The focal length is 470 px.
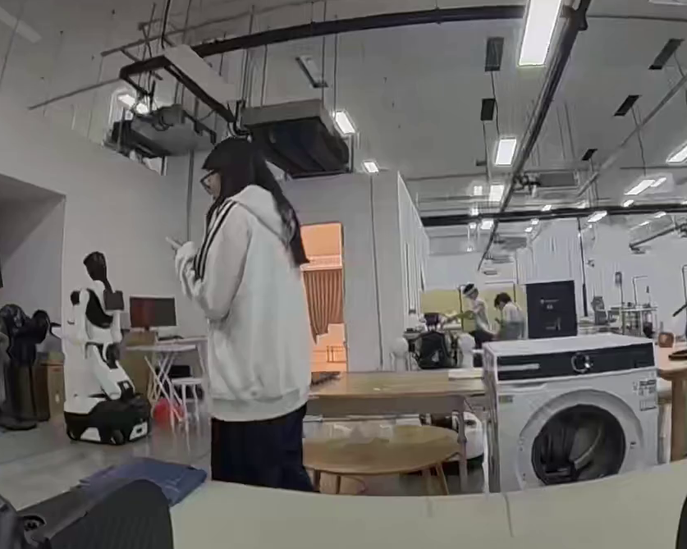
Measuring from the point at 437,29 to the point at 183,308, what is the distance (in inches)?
224.27

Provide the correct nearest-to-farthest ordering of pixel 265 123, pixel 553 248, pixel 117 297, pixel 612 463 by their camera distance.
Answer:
pixel 612 463, pixel 117 297, pixel 265 123, pixel 553 248

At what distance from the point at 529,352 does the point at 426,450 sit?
64.1 centimetres

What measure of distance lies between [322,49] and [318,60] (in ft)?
1.156

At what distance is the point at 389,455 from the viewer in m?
1.836

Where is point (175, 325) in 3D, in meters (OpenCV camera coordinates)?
(-2.254, 0.679, 6.028)

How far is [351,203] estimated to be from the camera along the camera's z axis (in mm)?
6909

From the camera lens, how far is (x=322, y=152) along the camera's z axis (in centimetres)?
628.3

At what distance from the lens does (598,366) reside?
1414 millimetres

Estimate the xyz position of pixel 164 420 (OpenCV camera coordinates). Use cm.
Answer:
(-187.1, 149.1, 451.1)

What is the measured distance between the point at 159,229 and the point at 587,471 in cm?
596.4

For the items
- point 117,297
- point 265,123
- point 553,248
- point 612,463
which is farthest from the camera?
point 553,248

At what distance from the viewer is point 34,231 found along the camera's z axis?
4.711 metres

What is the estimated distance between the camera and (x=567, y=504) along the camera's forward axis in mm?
856

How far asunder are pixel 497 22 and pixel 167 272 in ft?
20.324

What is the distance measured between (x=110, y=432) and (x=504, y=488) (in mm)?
3137

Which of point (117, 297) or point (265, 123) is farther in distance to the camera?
point (265, 123)

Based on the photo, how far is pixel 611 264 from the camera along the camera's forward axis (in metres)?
7.804

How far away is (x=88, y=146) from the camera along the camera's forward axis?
5.066m

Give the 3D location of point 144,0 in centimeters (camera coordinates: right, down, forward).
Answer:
(-296.8, -378.3, 557.3)

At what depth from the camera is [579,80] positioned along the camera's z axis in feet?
25.345

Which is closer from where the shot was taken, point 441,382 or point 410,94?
point 441,382
